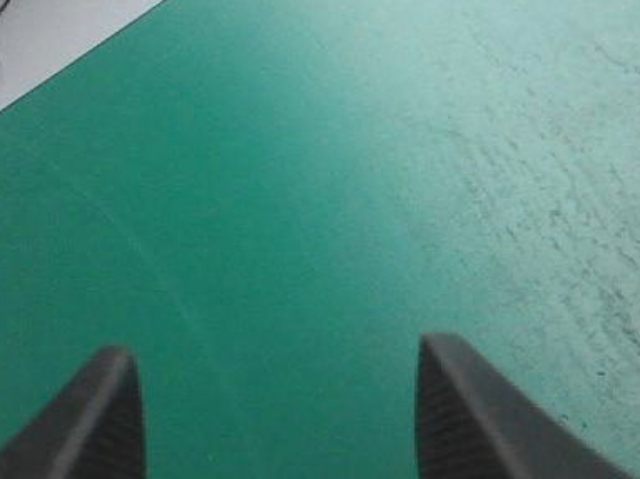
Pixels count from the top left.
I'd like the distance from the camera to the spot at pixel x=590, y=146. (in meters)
It's 0.492 m away.
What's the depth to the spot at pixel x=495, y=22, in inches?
About 21.3 in.
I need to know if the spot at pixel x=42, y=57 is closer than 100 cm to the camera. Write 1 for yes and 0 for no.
0
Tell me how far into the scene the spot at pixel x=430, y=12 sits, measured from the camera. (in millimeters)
Its depth is about 562 mm.
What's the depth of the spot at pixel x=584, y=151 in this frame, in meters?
Estimated at 0.492 m.
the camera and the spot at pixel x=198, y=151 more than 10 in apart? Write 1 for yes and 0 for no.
1
